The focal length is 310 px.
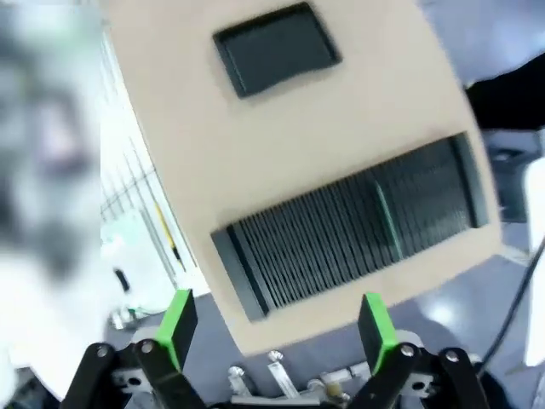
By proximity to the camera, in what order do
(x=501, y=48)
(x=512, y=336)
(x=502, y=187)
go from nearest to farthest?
(x=502, y=187) → (x=501, y=48) → (x=512, y=336)

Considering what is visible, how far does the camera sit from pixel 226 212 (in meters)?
0.530

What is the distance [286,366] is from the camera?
5.101ft

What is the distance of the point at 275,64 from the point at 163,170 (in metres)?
0.276

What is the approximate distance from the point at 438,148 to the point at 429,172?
0.048 m

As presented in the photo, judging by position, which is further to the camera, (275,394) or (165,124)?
(275,394)

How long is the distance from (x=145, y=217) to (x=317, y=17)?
55.7 cm

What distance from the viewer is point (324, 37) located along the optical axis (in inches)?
18.42

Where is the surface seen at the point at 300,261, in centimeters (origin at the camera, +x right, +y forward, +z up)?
(4.8, 51.6, -8.2)

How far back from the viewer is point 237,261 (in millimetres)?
494

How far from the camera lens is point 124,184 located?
2.168ft

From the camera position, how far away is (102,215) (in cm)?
66.8

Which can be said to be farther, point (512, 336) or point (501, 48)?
point (512, 336)

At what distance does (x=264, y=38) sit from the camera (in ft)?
1.591

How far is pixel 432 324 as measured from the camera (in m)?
1.532

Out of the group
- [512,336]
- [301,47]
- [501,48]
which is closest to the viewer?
[301,47]

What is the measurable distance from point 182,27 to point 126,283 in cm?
50.4

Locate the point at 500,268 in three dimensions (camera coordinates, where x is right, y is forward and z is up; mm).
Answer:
(1409, 1485, -345)

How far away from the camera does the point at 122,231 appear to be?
661 mm

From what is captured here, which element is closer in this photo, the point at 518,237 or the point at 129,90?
the point at 129,90

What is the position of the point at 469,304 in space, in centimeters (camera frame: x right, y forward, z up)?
(119.7, 151.6, -55.5)

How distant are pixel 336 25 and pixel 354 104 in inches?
6.16

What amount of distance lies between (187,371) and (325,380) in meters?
0.794
